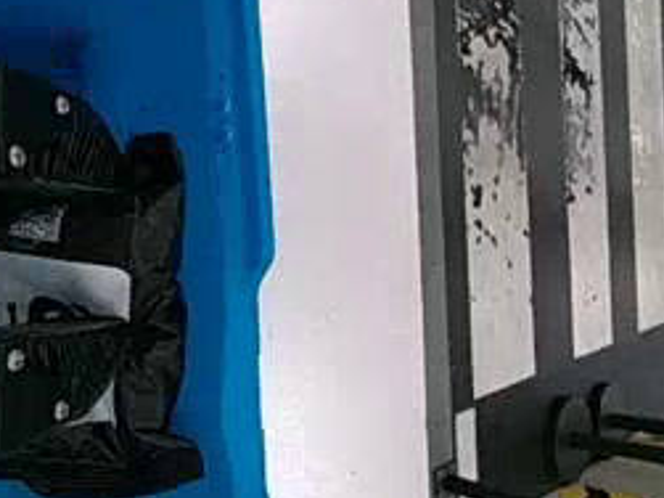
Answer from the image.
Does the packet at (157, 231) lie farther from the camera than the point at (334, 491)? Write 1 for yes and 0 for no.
0
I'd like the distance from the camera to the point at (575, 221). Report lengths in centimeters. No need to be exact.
Looks like 233 cm.
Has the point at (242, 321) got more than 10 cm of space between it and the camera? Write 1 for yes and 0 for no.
1
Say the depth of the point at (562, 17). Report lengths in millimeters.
About 2299 mm from the camera.
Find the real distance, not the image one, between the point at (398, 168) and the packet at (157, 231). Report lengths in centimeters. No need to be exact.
They're about 20 cm apart.
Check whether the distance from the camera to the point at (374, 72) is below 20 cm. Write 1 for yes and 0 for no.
0
